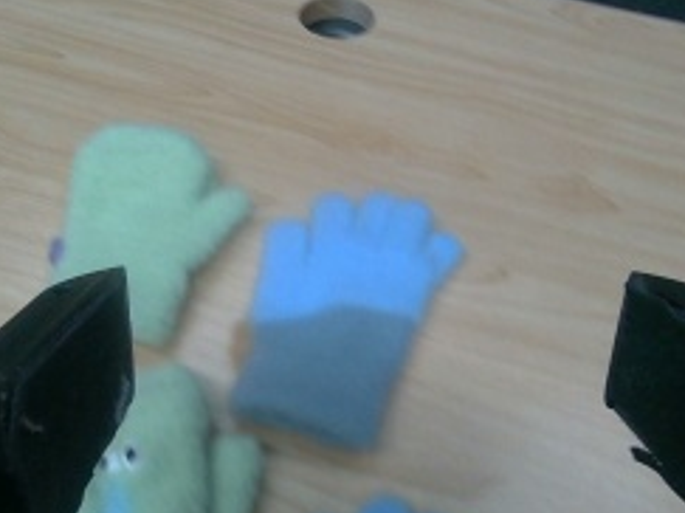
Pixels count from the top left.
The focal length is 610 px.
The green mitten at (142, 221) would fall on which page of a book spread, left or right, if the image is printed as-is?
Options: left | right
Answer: left
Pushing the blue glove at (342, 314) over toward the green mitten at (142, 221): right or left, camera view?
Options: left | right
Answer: left
